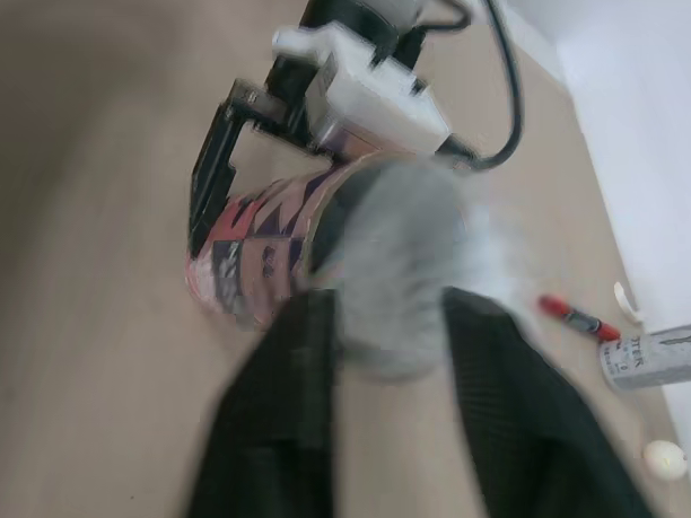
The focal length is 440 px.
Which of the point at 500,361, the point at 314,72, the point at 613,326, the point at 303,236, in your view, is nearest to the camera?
the point at 500,361

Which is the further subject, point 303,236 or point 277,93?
point 277,93

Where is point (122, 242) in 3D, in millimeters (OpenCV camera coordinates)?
(-105, -8, 208)

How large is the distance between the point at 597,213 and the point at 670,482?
335 millimetres

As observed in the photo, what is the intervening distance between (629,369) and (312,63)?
17.22 inches

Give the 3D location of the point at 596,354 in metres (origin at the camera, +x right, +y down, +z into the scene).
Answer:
(0.257, 0.098, 0.447)

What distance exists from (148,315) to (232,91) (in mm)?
107

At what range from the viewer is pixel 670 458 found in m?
0.416

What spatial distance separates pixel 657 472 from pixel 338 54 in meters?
0.491

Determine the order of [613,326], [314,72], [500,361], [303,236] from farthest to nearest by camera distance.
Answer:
[613,326] > [314,72] > [303,236] > [500,361]

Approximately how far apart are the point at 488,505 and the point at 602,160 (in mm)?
713

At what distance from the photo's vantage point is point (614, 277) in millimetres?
559

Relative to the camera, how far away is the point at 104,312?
0.630 feet

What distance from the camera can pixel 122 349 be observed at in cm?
19.1

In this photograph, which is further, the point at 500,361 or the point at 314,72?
the point at 314,72

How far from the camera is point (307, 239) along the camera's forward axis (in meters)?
0.121

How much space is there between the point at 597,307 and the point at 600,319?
16mm

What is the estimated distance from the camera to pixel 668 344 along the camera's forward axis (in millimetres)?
411

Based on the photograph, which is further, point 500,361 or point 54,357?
point 54,357

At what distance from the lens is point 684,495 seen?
443 millimetres

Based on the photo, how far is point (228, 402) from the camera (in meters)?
0.068

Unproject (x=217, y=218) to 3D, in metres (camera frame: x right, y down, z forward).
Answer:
(-0.053, -0.017, 0.184)

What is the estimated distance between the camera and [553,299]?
0.419 m
